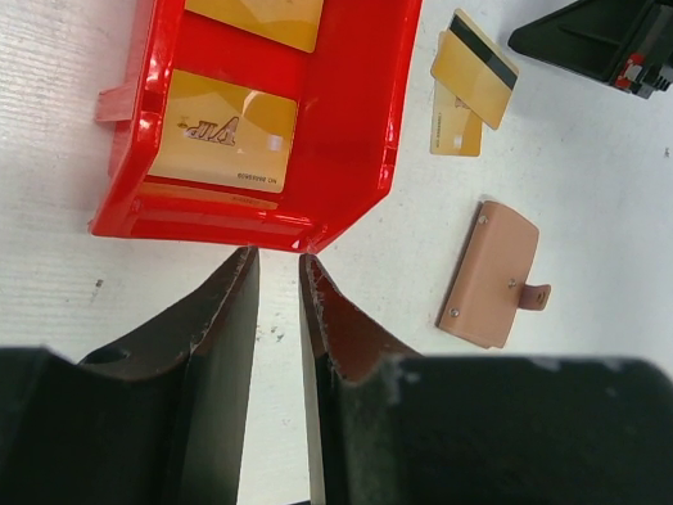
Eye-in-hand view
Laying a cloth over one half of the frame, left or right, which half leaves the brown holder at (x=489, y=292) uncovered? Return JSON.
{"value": "left"}
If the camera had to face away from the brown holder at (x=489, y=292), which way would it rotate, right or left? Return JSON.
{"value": "left"}
